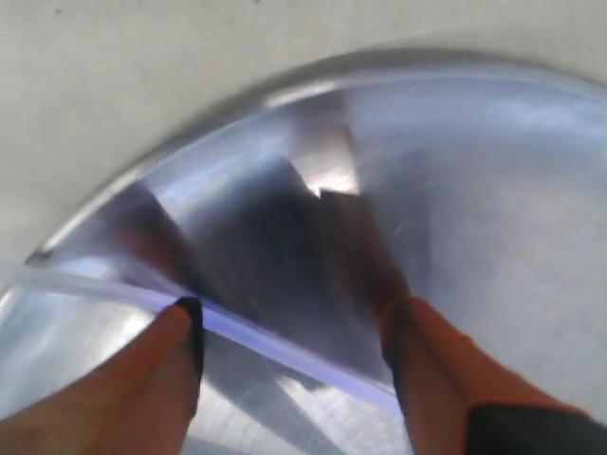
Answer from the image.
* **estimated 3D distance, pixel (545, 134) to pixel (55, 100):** 5 inches
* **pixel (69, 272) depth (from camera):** 4 inches
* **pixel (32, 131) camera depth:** 4 inches
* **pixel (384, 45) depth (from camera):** 4 inches
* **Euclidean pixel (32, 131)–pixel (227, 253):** 2 inches
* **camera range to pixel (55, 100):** 4 inches
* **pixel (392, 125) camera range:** 4 inches
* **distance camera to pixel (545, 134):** 4 inches
